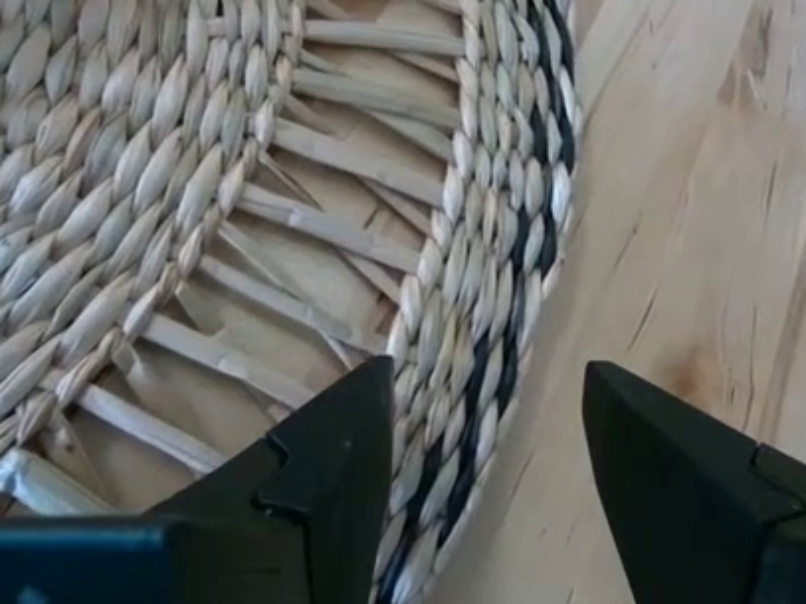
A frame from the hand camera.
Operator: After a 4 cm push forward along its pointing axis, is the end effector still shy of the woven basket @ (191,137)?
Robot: no
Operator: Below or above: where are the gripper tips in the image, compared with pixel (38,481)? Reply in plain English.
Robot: The gripper tips appear above pixel (38,481) in the image.
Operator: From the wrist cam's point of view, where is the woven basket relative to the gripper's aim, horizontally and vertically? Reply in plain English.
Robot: Slide 5.4 cm left and 4.1 cm up.
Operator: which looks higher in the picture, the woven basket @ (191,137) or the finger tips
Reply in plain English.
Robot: The woven basket @ (191,137) is higher in the picture.
